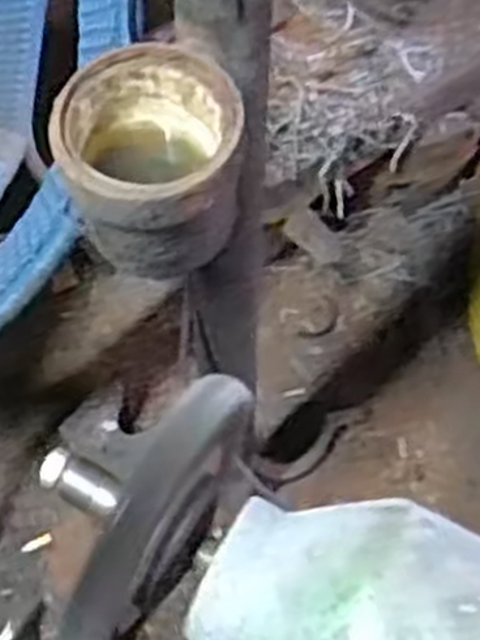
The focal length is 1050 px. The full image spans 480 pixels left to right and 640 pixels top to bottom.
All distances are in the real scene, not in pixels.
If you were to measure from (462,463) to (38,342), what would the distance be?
25.53 inches

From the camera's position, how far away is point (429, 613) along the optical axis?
41.1cm

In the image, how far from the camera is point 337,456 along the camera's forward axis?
4.926 ft

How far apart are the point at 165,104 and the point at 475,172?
45.85 inches

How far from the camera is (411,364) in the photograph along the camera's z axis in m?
1.626

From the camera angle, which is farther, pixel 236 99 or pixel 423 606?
pixel 236 99

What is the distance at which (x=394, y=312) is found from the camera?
5.410 ft

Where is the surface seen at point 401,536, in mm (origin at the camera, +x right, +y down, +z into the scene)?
(63, 86, 440)

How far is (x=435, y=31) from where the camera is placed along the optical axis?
1527 mm

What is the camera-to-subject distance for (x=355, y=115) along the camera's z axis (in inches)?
56.29

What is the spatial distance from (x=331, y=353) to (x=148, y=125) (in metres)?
0.948

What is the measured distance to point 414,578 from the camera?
1.384 feet

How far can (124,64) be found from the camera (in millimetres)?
630

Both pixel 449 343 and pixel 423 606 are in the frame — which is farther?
pixel 449 343

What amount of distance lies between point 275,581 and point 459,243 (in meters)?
1.310

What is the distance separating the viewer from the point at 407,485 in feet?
4.898

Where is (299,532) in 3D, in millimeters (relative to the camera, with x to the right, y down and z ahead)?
(24, 88, 455)

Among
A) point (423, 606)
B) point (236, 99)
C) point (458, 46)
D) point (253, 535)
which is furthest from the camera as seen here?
point (458, 46)

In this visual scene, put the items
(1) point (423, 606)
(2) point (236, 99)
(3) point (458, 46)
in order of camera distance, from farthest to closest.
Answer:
(3) point (458, 46)
(2) point (236, 99)
(1) point (423, 606)

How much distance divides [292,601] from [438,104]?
3.988 feet

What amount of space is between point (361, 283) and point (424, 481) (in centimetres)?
32.2

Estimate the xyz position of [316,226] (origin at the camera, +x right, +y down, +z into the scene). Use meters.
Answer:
(0.107, -0.135, 1.502)
